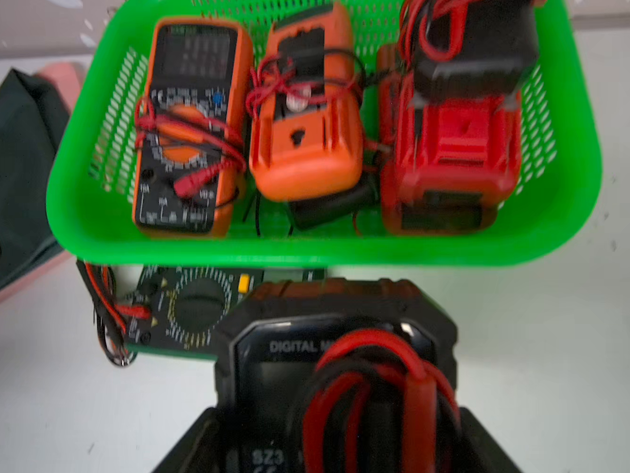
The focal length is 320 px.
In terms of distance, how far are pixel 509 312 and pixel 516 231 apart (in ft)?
0.311

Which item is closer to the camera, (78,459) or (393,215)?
(393,215)

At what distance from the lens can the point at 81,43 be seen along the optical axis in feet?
1.645

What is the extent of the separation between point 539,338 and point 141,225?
1.053 feet

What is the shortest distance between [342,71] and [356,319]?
0.692 ft

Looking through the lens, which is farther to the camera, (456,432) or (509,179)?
(509,179)

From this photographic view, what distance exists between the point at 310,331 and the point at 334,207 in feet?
0.613

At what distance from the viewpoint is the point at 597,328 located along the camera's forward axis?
0.227m

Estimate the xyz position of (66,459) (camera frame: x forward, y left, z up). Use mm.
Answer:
(279, 209, -176)

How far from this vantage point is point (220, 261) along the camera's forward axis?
0.666 ft

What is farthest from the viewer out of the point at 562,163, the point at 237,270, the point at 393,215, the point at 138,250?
the point at 237,270

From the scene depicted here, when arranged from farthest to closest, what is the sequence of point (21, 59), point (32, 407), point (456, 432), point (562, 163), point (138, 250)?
1. point (21, 59)
2. point (32, 407)
3. point (138, 250)
4. point (562, 163)
5. point (456, 432)

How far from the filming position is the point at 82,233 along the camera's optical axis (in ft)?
0.765

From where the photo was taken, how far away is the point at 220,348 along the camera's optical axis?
0.285 ft

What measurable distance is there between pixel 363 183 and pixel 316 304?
0.186 meters

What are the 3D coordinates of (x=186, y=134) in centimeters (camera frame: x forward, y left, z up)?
(25.4, 9.9, 7.3)

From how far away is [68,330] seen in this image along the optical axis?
0.320 m

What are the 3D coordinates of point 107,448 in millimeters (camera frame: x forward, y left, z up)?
(275, 173, -166)

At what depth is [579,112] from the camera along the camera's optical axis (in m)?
0.183

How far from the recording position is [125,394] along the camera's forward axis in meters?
0.286

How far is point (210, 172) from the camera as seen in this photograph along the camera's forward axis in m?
0.248

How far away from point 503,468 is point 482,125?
7.36 inches

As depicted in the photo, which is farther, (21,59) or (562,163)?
(21,59)
